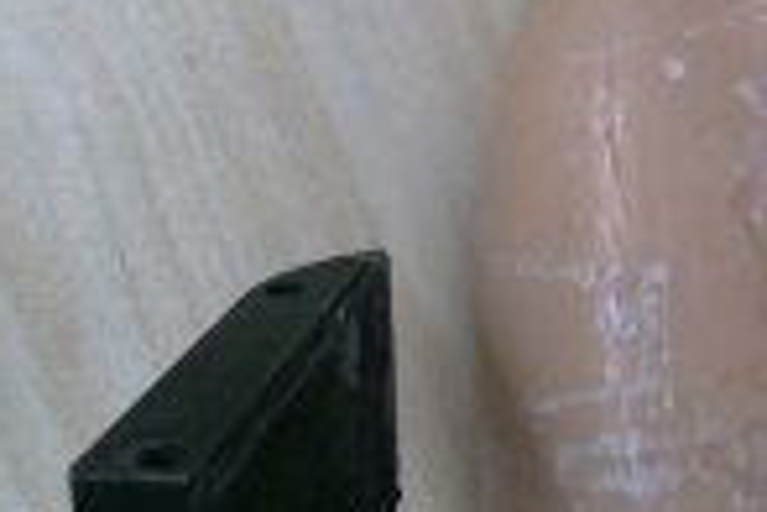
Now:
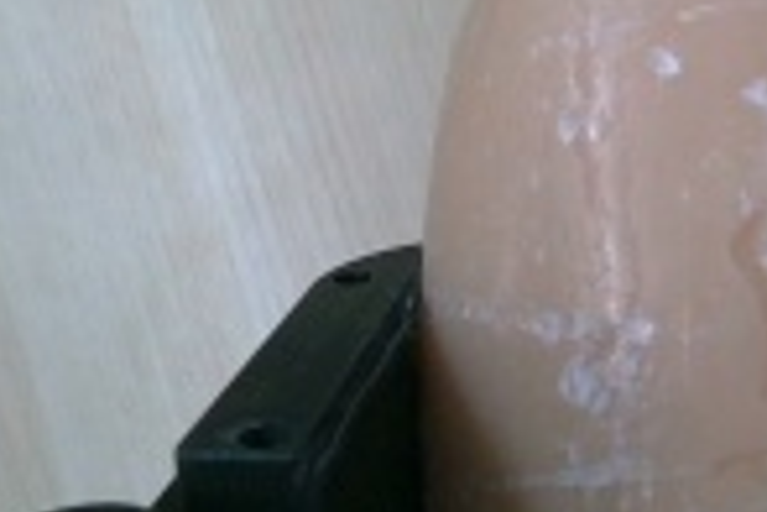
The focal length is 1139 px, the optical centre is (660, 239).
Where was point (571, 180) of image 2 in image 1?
moved
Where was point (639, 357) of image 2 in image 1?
moved
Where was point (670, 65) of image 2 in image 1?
moved
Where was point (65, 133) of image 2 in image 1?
out of view
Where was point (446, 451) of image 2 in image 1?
on the gripper
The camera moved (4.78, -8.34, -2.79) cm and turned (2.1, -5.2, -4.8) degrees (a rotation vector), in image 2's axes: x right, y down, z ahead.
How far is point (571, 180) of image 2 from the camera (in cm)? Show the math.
In image 1: it moved, so can't triangulate
Depth by eye ~ 7.3 cm
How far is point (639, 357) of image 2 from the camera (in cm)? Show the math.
In image 1: it moved, so can't triangulate
Depth by eye ~ 7.2 cm
